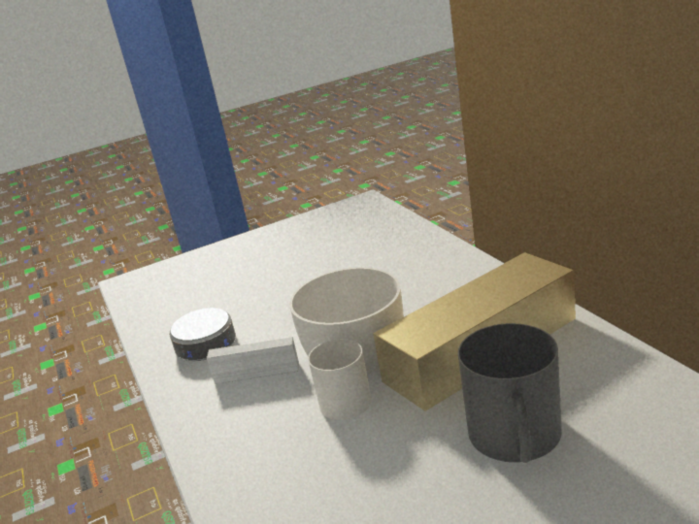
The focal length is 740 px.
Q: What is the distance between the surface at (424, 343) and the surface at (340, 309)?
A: roughly 20 cm
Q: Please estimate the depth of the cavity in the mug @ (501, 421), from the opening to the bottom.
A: roughly 10 cm
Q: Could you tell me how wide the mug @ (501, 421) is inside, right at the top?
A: roughly 9 cm
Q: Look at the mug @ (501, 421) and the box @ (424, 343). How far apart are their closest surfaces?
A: roughly 4 cm
